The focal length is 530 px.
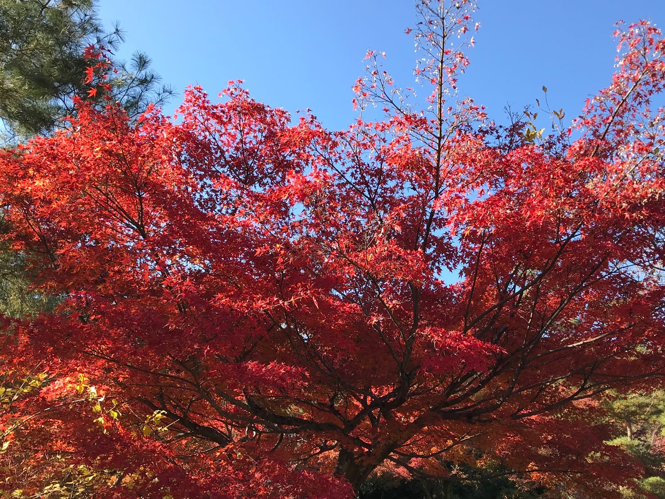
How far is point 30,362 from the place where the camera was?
5.42 metres

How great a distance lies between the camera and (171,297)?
518 centimetres

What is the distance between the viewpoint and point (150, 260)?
18.7ft

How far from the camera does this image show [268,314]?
203 inches

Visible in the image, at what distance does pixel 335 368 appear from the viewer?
19.0 ft

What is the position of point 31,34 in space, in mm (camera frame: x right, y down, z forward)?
(-4983, -3557, 9399)

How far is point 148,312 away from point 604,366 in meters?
5.03

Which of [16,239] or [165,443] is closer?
[165,443]

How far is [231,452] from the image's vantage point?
20.1 feet

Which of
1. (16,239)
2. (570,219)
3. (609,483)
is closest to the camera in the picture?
(570,219)

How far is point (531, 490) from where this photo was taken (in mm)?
16742

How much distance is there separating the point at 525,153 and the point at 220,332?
3.34 metres

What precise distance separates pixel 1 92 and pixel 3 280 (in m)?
3.43

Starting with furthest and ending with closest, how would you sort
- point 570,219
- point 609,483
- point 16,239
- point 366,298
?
point 609,483, point 16,239, point 366,298, point 570,219

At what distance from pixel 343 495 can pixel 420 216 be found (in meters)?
3.04

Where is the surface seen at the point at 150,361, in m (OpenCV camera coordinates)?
(-1.73, 1.08, 5.13)

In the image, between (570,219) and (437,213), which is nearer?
(570,219)

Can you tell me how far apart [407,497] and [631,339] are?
45.1 feet

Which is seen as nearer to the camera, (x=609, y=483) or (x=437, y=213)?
(x=437, y=213)

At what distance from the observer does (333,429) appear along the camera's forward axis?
6.29 metres

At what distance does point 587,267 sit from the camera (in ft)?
17.1

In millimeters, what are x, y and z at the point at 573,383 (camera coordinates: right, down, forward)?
(3053, 1700, 6405)

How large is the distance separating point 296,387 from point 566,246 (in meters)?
3.26
